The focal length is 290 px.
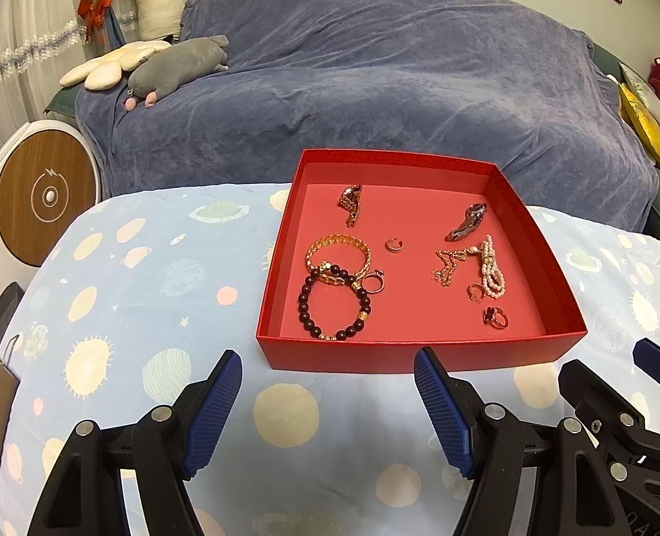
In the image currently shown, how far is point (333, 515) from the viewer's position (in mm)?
131

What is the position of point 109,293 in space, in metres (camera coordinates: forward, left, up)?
(0.248, 0.237, -0.025)

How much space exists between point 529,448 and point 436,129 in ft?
2.546

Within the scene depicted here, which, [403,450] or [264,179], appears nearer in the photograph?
[403,450]

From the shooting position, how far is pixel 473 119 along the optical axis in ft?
2.102

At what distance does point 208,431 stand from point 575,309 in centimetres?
25.0

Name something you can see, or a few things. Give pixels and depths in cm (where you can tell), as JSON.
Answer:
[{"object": "tablecloth", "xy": [148, 255], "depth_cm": 28.2}, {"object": "red tray", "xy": [422, 309], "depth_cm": 23.1}, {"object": "bead bracelet", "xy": [333, 302]}, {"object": "covered sofa", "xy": [374, 80], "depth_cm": 71.5}]

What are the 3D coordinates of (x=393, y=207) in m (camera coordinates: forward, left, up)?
(0.320, -0.072, 0.068)

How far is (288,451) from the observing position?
160 mm

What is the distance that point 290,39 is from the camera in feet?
2.923

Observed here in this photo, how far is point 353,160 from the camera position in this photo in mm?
325

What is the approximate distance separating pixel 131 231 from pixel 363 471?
1.206 ft

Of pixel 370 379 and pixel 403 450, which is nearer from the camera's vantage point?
pixel 403 450

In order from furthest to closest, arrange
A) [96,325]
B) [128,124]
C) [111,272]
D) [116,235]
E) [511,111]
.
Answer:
[128,124], [511,111], [116,235], [111,272], [96,325]

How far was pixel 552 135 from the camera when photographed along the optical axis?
61.7cm

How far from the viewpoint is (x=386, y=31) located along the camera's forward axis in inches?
31.68

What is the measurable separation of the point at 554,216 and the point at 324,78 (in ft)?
2.438

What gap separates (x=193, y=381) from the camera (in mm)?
192
